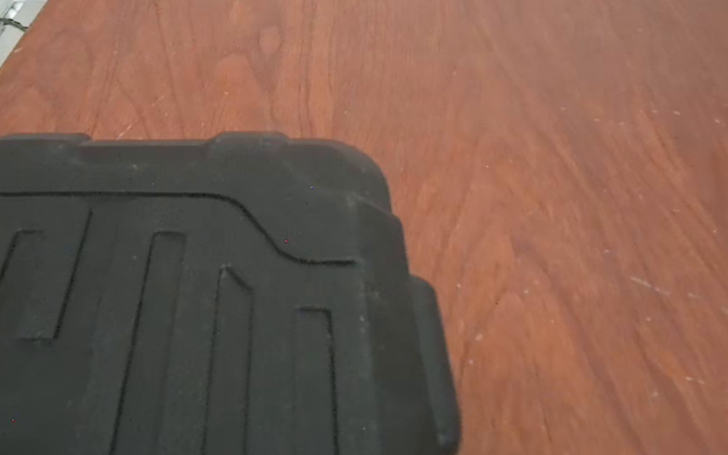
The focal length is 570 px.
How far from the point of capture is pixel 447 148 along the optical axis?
28.1 centimetres

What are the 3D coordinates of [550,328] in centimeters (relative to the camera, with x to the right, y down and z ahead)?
(6.4, 3.3, 22.6)

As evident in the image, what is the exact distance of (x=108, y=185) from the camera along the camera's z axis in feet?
0.473

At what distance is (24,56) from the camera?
11.49 inches

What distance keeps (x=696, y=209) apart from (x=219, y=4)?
270 mm

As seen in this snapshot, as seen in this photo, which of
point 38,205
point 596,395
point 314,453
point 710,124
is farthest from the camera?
point 710,124

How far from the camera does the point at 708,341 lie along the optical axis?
0.232 meters

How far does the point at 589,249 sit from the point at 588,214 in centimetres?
1.8

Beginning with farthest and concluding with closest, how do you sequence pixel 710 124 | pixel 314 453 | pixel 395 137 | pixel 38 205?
pixel 710 124
pixel 395 137
pixel 38 205
pixel 314 453

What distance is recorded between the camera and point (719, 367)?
0.738ft

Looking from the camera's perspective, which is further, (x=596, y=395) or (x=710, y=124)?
(x=710, y=124)

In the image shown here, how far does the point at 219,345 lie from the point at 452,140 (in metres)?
0.191

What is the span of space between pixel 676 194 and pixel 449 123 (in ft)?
0.327

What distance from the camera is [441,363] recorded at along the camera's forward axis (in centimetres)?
13.3

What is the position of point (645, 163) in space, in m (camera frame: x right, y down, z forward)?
(0.125, -0.029, 0.286)

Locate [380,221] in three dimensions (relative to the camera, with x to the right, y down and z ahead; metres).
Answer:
(0.003, -0.002, 0.152)

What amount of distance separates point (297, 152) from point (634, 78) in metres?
0.236

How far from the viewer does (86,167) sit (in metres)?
0.147

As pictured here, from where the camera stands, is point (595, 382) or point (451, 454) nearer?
point (451, 454)

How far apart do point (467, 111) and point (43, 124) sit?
216 millimetres

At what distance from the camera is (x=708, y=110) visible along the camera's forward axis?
31.4cm

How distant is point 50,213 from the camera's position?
0.445 ft

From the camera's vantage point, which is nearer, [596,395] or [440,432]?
[440,432]
